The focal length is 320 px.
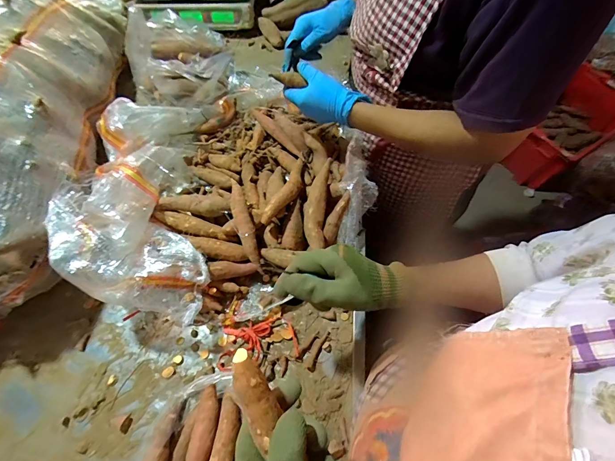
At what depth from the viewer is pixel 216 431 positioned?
42.2 cm

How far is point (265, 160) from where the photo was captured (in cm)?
66.5

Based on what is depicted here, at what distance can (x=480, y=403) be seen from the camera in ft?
0.68

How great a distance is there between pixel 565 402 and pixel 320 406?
35.7 cm

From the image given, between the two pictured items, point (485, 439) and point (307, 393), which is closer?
point (485, 439)

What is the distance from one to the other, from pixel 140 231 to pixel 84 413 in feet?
0.93

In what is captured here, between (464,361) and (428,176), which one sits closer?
(464,361)

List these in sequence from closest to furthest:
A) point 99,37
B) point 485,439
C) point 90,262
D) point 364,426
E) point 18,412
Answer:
1. point 485,439
2. point 364,426
3. point 90,262
4. point 18,412
5. point 99,37

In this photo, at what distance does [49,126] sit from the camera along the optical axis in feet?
1.71

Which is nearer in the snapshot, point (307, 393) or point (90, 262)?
point (90, 262)

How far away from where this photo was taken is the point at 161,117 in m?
0.64

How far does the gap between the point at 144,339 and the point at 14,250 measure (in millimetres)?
221

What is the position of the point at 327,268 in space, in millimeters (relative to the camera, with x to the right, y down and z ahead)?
(22, 42, 355)

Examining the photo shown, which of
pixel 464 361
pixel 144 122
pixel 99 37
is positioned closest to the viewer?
pixel 464 361

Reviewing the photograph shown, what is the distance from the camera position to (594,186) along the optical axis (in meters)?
0.89

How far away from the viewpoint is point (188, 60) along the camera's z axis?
0.73 meters

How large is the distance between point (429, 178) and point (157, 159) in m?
0.51

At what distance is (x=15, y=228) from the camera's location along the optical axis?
0.44 meters

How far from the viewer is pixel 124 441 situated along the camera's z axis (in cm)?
46.1

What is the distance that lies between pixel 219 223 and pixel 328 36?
1.326ft

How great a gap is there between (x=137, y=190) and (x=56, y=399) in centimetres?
34.3

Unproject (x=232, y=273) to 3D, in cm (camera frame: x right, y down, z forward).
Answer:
(-12.5, 7.1, 52.5)

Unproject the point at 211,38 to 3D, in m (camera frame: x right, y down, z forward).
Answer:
(-0.247, -0.492, 0.813)
